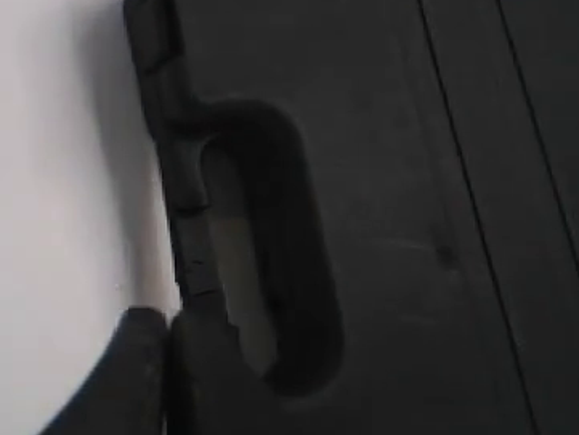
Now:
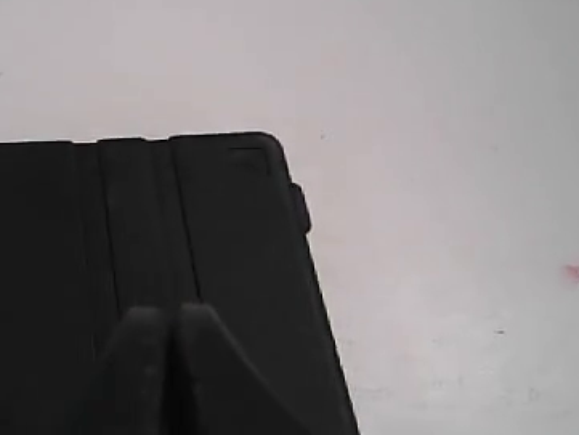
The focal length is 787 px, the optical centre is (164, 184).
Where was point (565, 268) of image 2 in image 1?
hidden
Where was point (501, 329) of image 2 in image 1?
hidden
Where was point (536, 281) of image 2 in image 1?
hidden
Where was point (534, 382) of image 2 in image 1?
hidden
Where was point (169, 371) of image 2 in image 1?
on the gripper
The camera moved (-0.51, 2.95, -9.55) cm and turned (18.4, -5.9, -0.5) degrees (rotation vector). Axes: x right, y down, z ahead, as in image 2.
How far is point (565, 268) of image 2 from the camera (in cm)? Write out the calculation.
In image 1: hidden, so can't triangulate
Depth by eye ≈ 48.3 cm
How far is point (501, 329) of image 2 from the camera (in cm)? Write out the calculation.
In image 1: hidden, so can't triangulate
Depth by eye ≈ 45.5 cm
